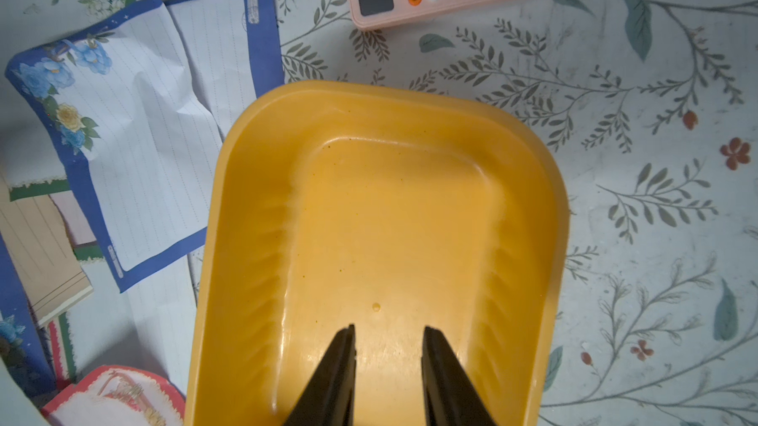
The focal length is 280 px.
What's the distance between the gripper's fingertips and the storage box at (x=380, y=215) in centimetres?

Approximately 9.9 cm

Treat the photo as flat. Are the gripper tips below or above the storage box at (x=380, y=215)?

Below

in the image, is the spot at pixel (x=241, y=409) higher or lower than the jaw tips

Lower

